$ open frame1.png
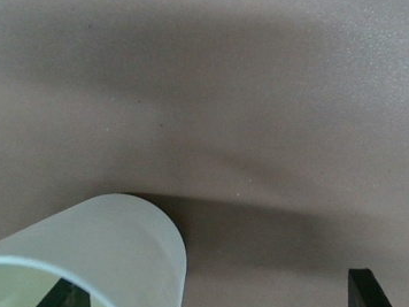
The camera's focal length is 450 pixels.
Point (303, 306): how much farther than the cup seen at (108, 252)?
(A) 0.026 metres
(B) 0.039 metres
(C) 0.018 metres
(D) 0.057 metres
(D)
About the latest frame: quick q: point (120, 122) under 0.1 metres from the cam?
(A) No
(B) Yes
(A)
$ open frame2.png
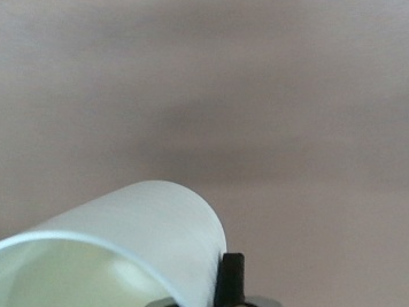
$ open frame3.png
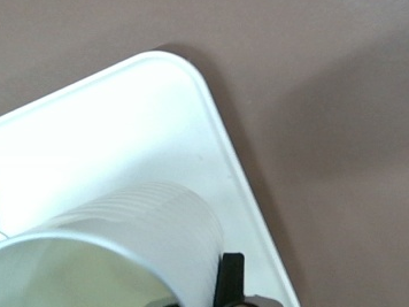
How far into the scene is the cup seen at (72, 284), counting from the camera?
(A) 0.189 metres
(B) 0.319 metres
(A)
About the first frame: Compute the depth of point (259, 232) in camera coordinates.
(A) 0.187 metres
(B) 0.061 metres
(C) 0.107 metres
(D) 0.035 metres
(A)
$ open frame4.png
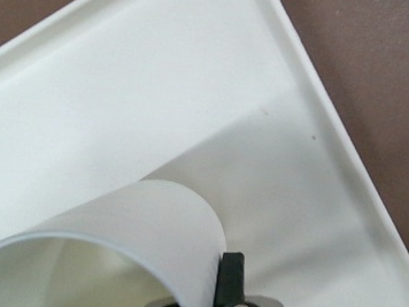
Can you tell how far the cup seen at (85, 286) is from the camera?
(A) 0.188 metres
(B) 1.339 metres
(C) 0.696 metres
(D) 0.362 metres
(A)
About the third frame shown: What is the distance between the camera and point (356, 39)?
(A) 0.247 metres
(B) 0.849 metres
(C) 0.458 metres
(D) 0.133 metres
(A)
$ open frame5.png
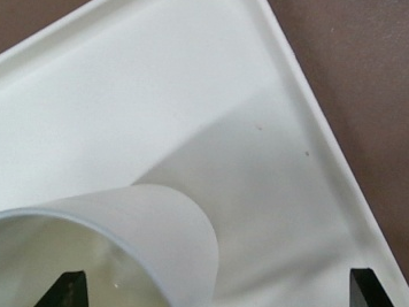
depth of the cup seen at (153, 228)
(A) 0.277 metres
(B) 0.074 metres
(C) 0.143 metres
(C)
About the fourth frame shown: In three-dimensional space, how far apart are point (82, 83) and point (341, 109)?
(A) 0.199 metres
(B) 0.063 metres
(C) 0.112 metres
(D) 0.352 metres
(C)
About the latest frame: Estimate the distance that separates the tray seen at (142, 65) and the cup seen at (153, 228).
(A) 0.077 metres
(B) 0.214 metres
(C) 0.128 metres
(A)
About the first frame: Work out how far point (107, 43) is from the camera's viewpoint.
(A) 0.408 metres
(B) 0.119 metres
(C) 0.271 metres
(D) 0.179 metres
(D)
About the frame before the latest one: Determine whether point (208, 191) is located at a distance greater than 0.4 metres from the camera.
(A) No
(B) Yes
(A)
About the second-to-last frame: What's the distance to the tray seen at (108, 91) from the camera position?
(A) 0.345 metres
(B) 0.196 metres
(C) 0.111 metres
(B)
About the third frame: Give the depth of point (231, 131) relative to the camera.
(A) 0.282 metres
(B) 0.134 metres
(A)
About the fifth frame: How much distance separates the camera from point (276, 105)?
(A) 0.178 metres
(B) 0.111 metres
(A)
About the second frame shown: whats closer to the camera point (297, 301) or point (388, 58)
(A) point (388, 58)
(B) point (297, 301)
(A)
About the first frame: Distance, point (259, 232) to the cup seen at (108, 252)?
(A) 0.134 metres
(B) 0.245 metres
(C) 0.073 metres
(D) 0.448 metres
(C)
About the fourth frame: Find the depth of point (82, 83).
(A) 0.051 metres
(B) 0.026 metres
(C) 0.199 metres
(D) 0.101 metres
(C)
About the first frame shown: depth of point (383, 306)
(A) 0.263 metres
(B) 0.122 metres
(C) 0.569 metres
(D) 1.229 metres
(B)
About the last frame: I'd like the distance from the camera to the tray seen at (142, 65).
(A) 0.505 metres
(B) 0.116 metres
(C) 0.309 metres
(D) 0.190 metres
(D)
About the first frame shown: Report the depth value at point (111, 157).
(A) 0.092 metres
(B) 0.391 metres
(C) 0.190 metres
(C)
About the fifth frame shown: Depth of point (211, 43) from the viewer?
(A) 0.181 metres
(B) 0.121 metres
(A)
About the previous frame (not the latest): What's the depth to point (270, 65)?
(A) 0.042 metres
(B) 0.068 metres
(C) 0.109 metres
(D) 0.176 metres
(D)
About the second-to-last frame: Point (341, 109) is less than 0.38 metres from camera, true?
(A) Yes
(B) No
(A)
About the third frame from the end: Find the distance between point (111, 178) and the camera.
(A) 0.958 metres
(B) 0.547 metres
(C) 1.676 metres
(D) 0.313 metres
(D)
